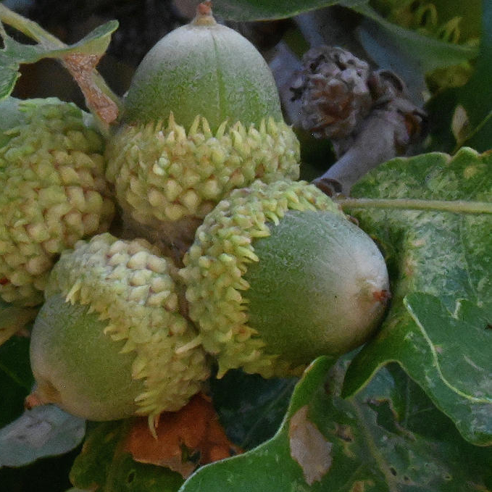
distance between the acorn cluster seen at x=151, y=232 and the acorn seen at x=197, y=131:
1.4cm
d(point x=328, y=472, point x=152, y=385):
2.2cm
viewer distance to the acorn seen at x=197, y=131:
14.1cm
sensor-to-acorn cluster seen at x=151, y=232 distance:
14.9cm
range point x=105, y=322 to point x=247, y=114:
2.8cm
